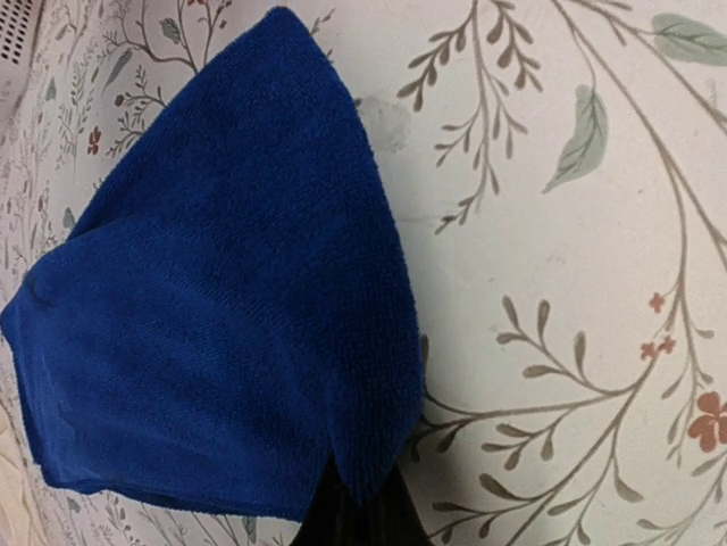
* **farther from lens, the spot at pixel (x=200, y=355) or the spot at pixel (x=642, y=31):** the spot at pixel (x=200, y=355)
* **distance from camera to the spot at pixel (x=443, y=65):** 0.089 m
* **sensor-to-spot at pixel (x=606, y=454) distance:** 0.074 m
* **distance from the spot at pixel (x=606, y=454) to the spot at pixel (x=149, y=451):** 0.167 m
